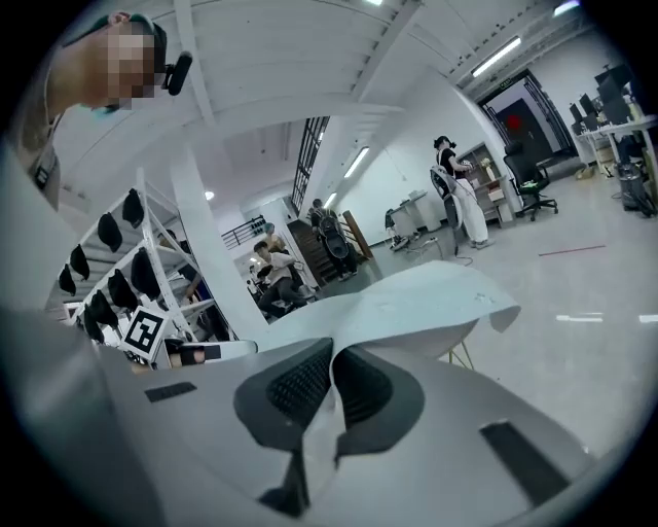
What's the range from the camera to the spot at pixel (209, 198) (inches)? around 210 in
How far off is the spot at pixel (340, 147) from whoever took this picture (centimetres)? around 295 cm
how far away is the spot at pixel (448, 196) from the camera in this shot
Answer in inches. around 64 in
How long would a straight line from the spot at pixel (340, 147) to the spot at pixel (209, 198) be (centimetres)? around 601 cm
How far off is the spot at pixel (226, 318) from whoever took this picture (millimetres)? around 1044 mm
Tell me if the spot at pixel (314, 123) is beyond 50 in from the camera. yes
